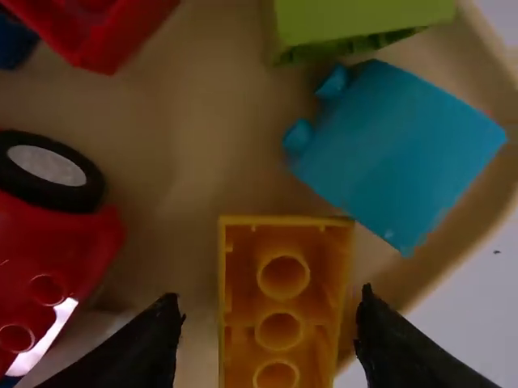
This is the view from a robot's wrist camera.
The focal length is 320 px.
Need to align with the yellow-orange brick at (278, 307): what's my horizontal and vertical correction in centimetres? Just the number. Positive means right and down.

(0.3, -1.1)

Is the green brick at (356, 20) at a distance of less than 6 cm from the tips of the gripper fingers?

No.

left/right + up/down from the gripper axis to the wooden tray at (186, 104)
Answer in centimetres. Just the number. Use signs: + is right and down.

(-2.2, -5.7)

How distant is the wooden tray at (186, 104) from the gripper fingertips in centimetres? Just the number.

6.4

